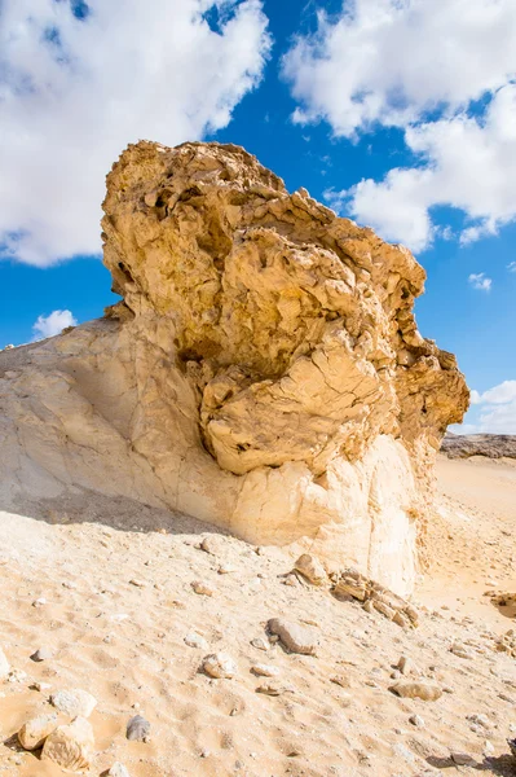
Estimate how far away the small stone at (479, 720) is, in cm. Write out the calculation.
Opposite edges: (467, 716), (493, 726)
Physical span: about 23.1 cm
Span in pixels = sqrt((493 - 467)^2 + (726 - 716)^2) = 28 px
Focal length: about 470 px
Depth = focal length * physical span / span in pixels = 470 * 23.1 / 28 = 387.8 cm
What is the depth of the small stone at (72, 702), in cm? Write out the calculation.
Opposite edges: (49, 702), (96, 702)
Physical span: about 30.3 cm
Span in pixels = 96 - 49 = 47 px
Depth = focal length * physical span / span in pixels = 470 * 30.3 / 47 = 303.0 cm
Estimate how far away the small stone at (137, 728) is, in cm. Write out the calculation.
Opposite edges: (137, 714), (138, 742)
Physical span: about 17.0 cm
Span in pixels = sqrt((138 - 137)^2 + (742 - 714)^2) = 28 px
Depth = focal length * physical span / span in pixels = 470 * 17.0 / 28 = 285.4 cm
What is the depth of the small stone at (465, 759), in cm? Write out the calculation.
Opposite edges: (450, 757), (476, 761)
Physical span: about 18.7 cm
Span in pixels = sqrt((476 - 450)^2 + (761 - 757)^2) = 26 px
Depth = focal length * physical span / span in pixels = 470 * 18.7 / 26 = 338.0 cm
